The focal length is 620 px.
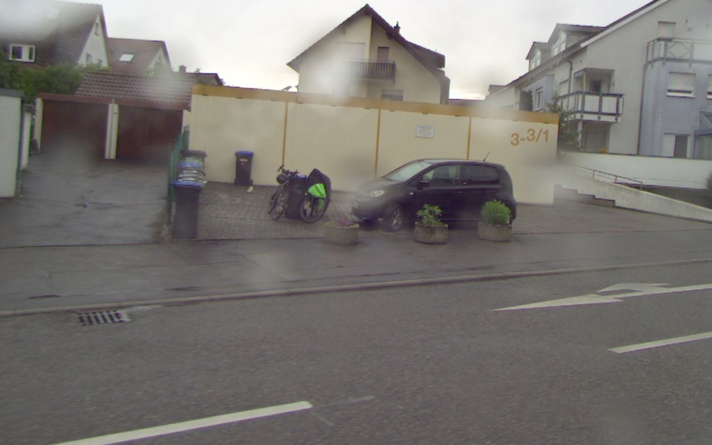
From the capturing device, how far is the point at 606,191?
23.4 meters

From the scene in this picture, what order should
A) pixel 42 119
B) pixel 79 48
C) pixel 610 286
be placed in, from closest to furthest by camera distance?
pixel 610 286 → pixel 42 119 → pixel 79 48

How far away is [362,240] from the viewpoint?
10.9m

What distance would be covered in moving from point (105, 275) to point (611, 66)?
2974cm

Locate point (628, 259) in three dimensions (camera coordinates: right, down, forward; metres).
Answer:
(4.74, 0.60, 10.89)

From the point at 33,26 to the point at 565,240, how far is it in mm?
38245

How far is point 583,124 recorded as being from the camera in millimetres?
33490

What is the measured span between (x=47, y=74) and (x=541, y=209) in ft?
83.2

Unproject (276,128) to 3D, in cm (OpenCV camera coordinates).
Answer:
(-254, -287, 1948)

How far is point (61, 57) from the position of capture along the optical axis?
125 feet

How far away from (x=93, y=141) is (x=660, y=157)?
82.3ft

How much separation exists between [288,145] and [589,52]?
19.3 meters

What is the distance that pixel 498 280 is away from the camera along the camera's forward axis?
8.76m

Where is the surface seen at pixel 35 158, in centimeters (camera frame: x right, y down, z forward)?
(-1146, -222, 2178)

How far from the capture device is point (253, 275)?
27.1 feet

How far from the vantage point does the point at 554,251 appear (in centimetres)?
1107

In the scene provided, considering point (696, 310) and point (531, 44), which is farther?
point (531, 44)

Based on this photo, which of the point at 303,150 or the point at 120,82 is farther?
the point at 120,82

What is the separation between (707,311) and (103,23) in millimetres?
44109

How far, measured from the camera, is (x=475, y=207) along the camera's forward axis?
12.4 metres

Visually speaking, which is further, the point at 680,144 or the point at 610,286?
the point at 680,144

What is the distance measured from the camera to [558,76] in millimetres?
35164

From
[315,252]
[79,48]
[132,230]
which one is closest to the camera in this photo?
[315,252]
